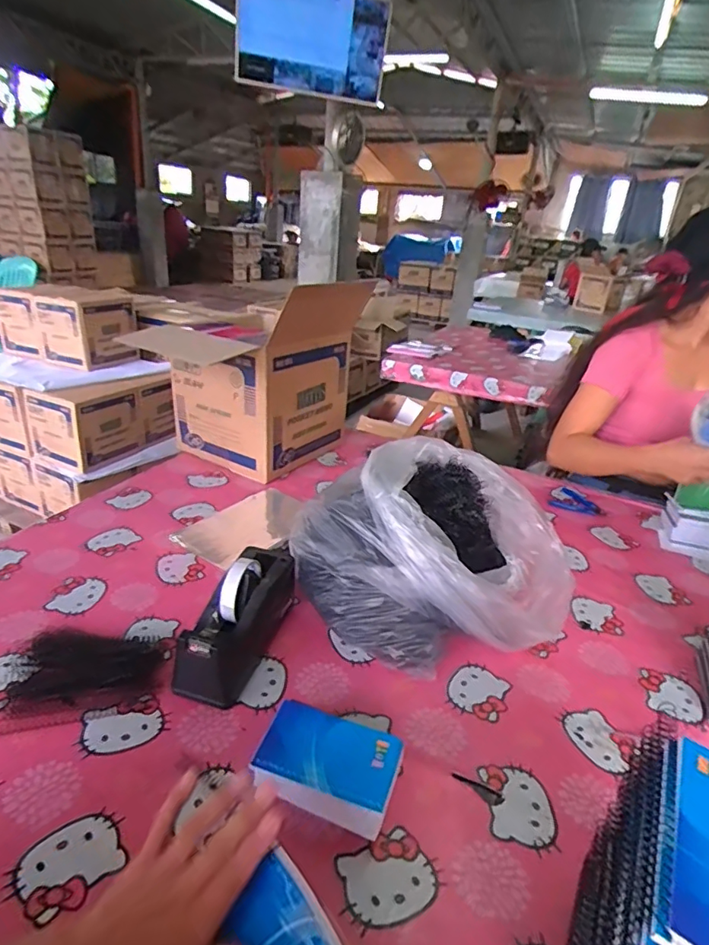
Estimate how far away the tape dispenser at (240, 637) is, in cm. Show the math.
Opposite edges: (280, 547), (190, 699)
True span ≈ 22.6 cm
Span in pixels = √((280 - 190)² + (699 - 547)²) = 177 px
Focal length ≈ 520 px
Depth = focal length × true span / span in pixels = 520 × 22.6 / 177 = 66.4 cm
